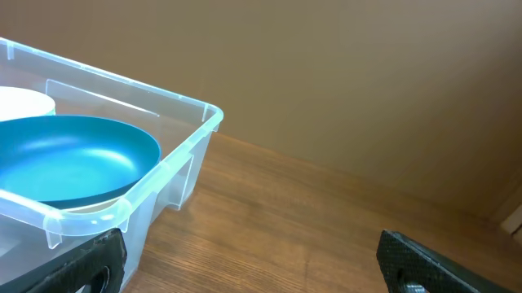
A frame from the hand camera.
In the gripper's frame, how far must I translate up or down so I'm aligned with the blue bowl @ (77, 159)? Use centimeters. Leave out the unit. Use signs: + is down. 9.9
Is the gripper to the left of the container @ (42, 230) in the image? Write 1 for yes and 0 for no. 0
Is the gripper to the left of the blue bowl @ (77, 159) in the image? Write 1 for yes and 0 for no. 0
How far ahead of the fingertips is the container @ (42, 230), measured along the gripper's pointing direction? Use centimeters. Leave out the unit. 4.9
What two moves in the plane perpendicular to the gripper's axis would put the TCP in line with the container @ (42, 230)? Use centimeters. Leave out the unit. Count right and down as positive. -12.9, 4.1
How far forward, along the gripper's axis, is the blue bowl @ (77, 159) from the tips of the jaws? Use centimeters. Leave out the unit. 25.3
